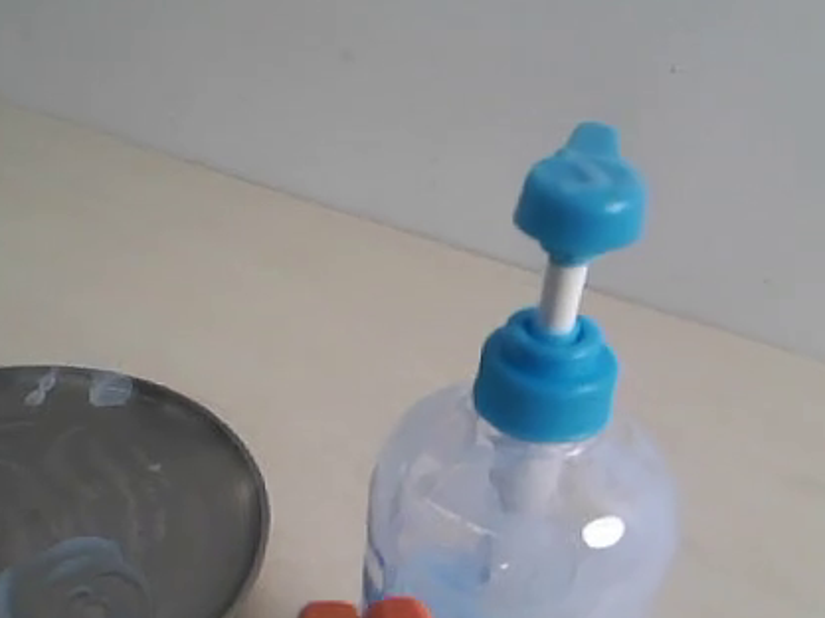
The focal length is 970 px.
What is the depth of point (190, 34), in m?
0.805
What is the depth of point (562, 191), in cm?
21.6
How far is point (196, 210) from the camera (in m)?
0.800
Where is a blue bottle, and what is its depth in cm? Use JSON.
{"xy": [521, 541], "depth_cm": 25.4}
